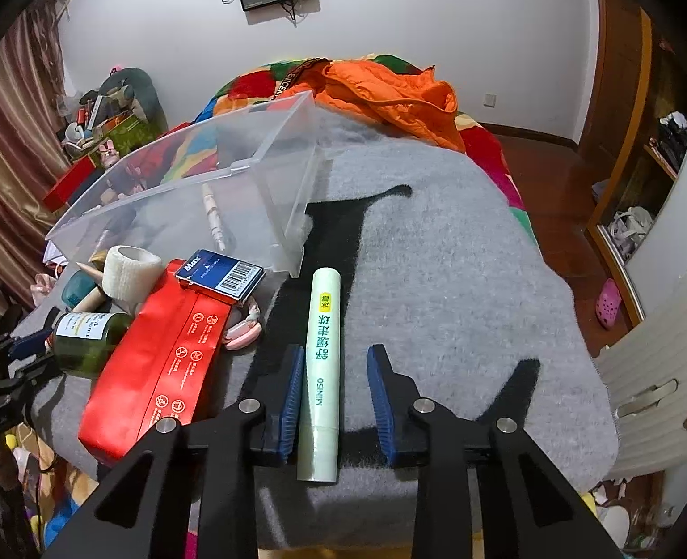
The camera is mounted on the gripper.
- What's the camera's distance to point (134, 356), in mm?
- 101 millimetres
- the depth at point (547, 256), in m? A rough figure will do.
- 0.94 metres
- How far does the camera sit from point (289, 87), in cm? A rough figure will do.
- 50 centimetres
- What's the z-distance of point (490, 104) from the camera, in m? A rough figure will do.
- 1.41 metres
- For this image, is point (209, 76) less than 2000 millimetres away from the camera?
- Yes
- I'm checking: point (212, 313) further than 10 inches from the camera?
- No
